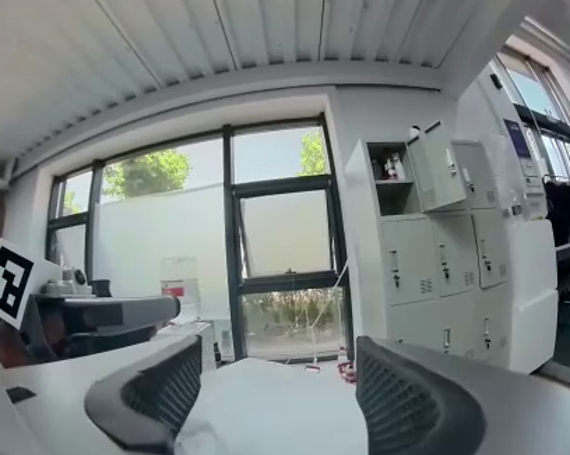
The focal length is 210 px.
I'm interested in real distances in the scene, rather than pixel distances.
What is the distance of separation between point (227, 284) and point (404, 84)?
2678 millimetres

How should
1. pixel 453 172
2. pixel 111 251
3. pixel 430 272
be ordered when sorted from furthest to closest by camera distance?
pixel 111 251, pixel 430 272, pixel 453 172

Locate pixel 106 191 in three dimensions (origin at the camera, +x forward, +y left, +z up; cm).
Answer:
(210.2, 218.6, 46.1)

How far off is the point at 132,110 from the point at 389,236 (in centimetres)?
257.2

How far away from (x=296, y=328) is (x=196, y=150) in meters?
2.126

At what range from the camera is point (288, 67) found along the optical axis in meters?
1.761

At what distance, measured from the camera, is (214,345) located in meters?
1.547

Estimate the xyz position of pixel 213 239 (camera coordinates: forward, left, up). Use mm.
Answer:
(1958, 690, -113)

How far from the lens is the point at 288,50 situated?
163.5 centimetres

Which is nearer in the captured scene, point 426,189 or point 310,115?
point 426,189

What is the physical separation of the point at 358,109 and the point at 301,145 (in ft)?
2.173

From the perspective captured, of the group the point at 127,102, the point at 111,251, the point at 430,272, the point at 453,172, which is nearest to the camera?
the point at 453,172

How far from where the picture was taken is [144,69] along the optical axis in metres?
1.481

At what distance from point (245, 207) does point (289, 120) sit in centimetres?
104.6

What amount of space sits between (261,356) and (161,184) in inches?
81.91

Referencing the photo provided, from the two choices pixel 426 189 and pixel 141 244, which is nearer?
pixel 426 189

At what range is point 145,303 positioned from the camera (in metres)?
0.157

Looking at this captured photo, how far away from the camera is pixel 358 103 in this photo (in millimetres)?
1824

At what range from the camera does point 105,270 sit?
1934 millimetres

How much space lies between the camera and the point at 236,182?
206.5cm

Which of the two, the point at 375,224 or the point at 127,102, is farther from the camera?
the point at 127,102

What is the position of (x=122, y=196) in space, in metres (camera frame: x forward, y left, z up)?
(2.084, 1.905, 0.386)

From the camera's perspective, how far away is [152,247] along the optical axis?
6.451 ft
